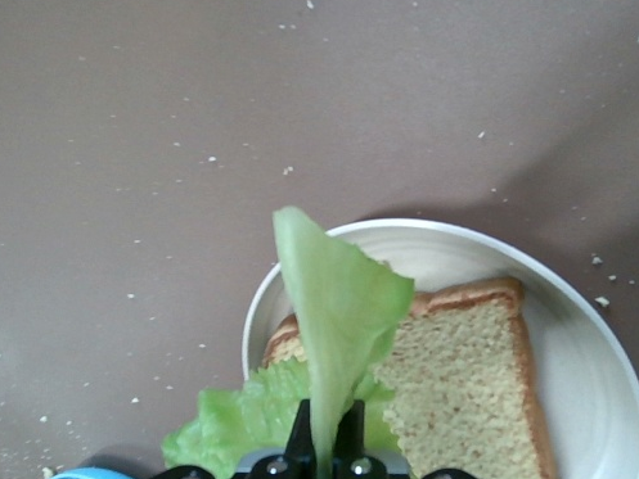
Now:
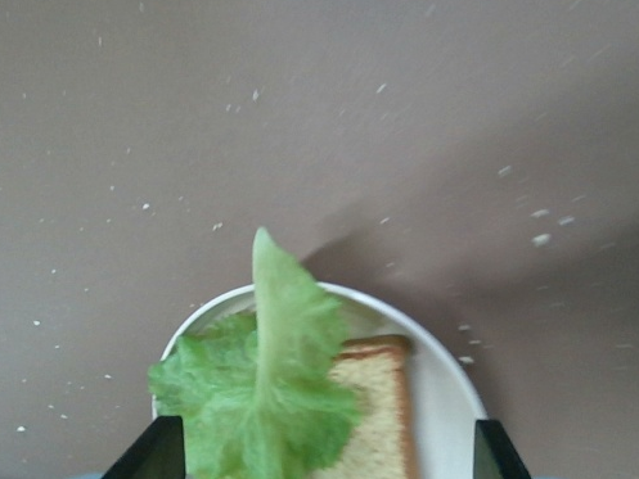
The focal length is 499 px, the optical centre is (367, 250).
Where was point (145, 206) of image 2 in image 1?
[212, 159]
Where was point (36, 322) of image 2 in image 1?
[131, 295]
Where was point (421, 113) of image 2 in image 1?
out of view
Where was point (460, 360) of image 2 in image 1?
[596, 301]
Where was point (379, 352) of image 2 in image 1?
[489, 299]
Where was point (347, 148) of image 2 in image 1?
[426, 48]
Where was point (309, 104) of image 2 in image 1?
[373, 2]
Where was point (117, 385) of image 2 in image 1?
[212, 354]
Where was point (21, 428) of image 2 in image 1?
[135, 399]
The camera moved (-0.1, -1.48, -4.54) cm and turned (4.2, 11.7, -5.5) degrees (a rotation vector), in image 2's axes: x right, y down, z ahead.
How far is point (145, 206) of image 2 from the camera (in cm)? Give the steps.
Match in image 1: (212, 159)
Lens distortion: small
Corrected for the turn = (212, 159) rotated by (-4.2, -11.7, 5.5) degrees = (103, 169)
Parallax in x = 103 - 145 = -42 px
Pixels from centre = 103 - 367 = -264 px
Depth = (focal length * move right - pixels from centre * move ahead) / parallax = (499 * (-0.1) - (-264) * (-4.54)) / (-42) = (-49.9 - 1198.56) / (-42) = -1248.46 / (-42) = 29.7 cm
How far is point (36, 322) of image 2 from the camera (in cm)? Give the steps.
Match in image 1: (131, 295)
Lens distortion: small
Corrected for the turn = (131, 295) rotated by (-4.2, -11.7, 5.5) degrees = (-18, 309)
Parallax in x = -18 - 36 = -54 px
Pixels from centre = -18 - 367 = -385 px
Depth = (focal length * move right - pixels from centre * move ahead) / parallax = (499 * (-0.1) - (-385) * (-4.54)) / (-54) = (-49.9 - 1747.9) / (-54) = -1797.8 / (-54) = 33.3 cm
